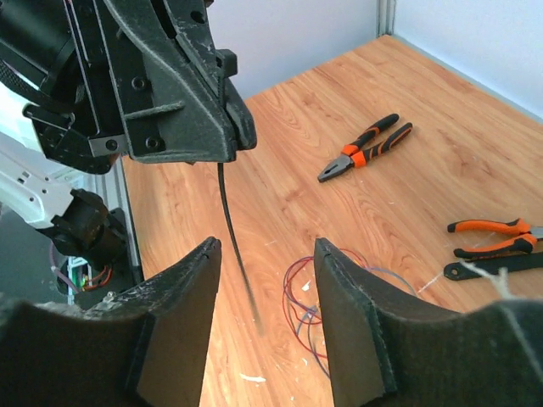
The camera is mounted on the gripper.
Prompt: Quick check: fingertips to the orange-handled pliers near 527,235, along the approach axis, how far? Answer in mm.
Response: ~160 mm.

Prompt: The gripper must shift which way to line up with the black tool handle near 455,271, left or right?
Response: Right.

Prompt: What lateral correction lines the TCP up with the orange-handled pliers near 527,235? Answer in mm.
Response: 342 mm to the right.

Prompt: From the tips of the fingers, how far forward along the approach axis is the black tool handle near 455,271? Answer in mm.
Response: ~129 mm.

